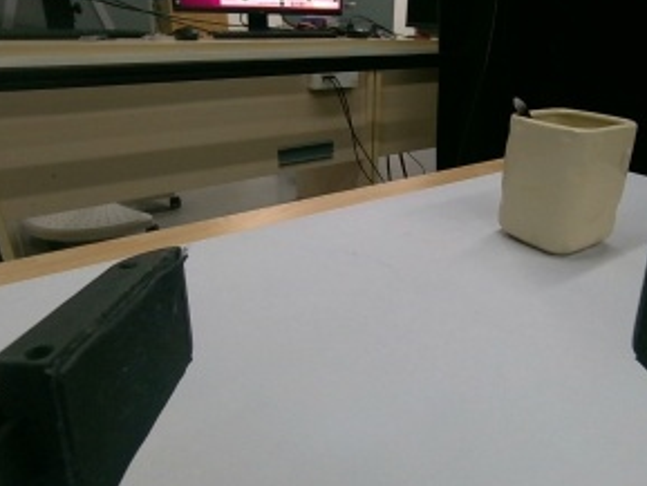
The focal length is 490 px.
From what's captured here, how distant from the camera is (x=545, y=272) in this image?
37.2 centimetres

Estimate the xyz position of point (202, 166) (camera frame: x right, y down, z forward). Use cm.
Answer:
(-36.6, -23.3, 151.0)

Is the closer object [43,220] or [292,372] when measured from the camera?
[292,372]

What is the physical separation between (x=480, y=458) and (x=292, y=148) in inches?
58.01

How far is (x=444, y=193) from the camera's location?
0.548 metres

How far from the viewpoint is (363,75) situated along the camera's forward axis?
1616 mm

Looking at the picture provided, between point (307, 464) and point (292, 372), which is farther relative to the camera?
point (292, 372)

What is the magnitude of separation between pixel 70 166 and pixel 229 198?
1035 mm

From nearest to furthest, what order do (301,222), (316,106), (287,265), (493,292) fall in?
(493,292), (287,265), (301,222), (316,106)

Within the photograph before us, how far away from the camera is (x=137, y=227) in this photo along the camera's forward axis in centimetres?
186.8

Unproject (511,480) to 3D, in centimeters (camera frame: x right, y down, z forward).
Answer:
(8.1, 10.2, 20.4)

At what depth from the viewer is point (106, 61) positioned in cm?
120.0

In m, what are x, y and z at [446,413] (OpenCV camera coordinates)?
(0.062, 0.086, 0.242)

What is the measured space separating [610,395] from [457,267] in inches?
6.16

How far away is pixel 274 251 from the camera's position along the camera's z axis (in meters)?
0.418

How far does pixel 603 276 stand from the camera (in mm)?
365

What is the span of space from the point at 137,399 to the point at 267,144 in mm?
1547

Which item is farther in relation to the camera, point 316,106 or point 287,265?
point 316,106

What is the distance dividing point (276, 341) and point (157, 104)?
1227 mm

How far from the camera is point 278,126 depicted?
5.140 ft

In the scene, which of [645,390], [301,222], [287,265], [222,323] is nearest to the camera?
[645,390]

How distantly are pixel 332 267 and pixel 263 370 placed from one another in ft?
0.429

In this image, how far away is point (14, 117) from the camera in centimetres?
121.9
